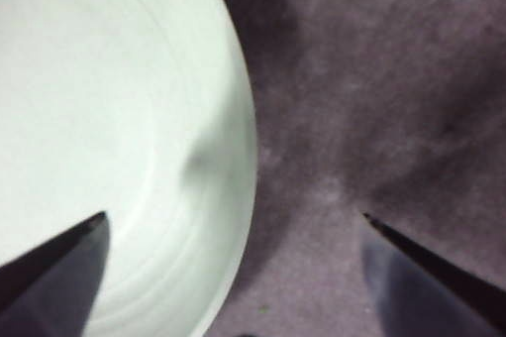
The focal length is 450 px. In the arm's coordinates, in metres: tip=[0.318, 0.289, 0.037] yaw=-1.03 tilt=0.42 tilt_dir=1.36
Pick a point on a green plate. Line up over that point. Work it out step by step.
Green plate: at (243, 150)
Going straight down, the gripper lands at: (243, 220)
Gap right in the image: about -0.002 m
Gap up in the image: about 0.021 m
Image right, in the arm's axes = (cos(yaw), sin(yaw)) = (cos(-1.03), sin(-1.03)) = (0.515, -0.857)
Image up, in the arm's axes = (-sin(yaw), cos(yaw)) = (0.857, 0.515)
Move = gap right * image right + gap up * image up = -0.002 * (0.515, -0.857) + 0.021 * (0.857, 0.515) = (0.017, 0.013) m
Goal = tip + move = (0.318, 0.289) + (0.017, 0.013) = (0.335, 0.302) m
Length of the move = sqrt(0.017^2 + 0.013^2) = 0.021 m
Lined up before the move (within 0.02 m)? 0.021 >= 0.02, so no
